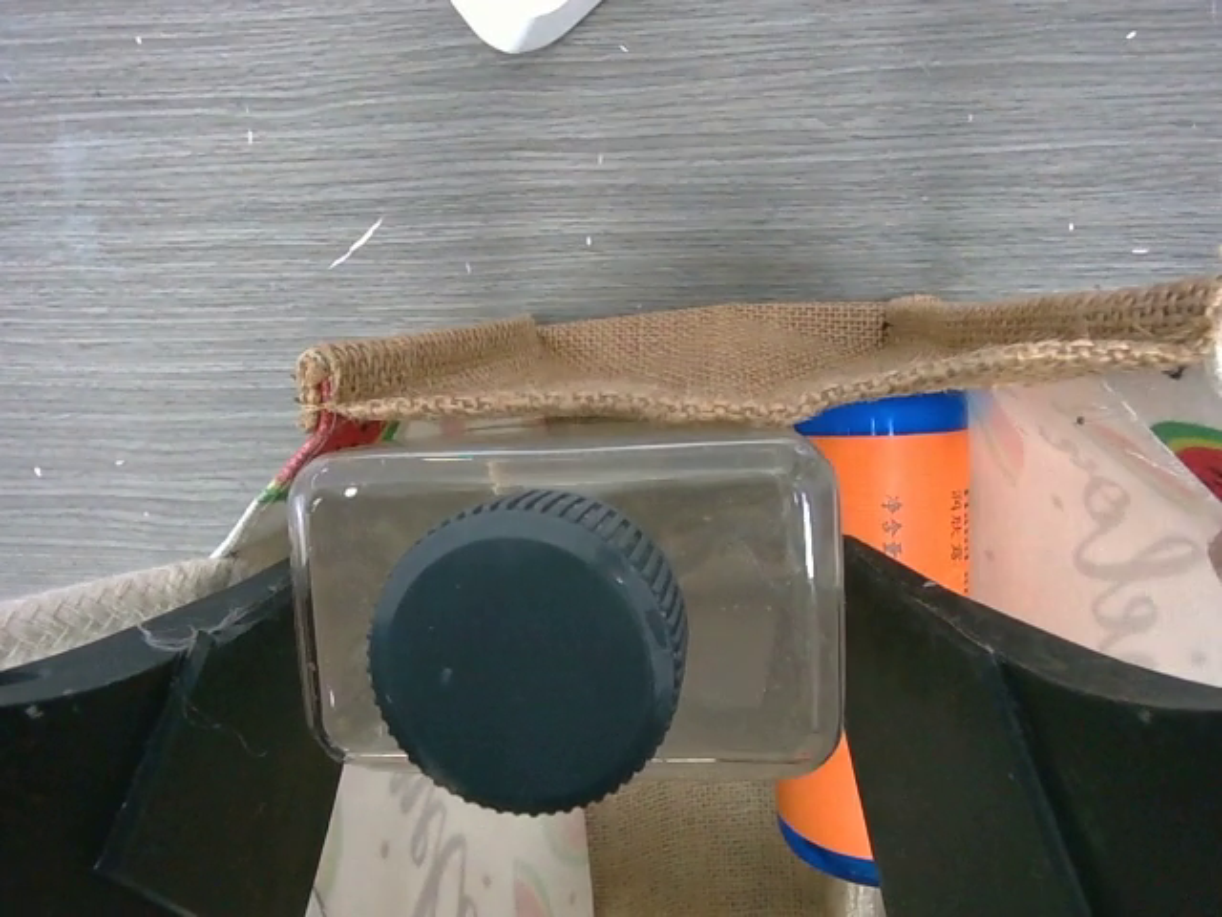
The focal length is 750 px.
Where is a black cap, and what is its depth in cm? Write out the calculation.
Position in the image: (527, 640)
Opposite edges: (528, 491), (528, 812)
Size in the image = 812 - 491 = 321 px
Physical size: about 3.3 cm
Depth = focal length * physical size / size in the image = 750 * 3.3 / 321 = 7.7 cm
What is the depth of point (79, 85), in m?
0.27
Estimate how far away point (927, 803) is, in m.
0.10
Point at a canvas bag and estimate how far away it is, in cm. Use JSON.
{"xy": [663, 849], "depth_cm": 26.4}
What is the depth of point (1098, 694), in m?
0.07
